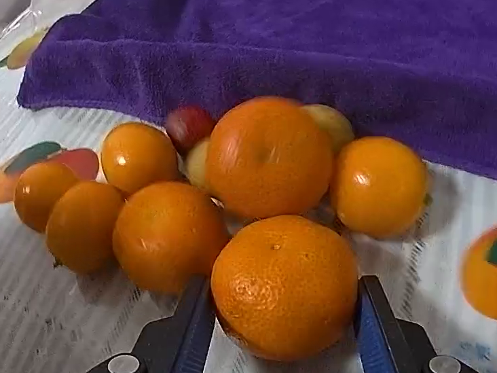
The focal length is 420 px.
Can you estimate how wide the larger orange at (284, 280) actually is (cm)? 3.7 cm.
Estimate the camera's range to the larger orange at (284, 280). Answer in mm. 98 mm.
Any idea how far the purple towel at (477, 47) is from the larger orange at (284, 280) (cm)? 17.2 cm.
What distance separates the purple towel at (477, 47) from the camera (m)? 0.198 m.
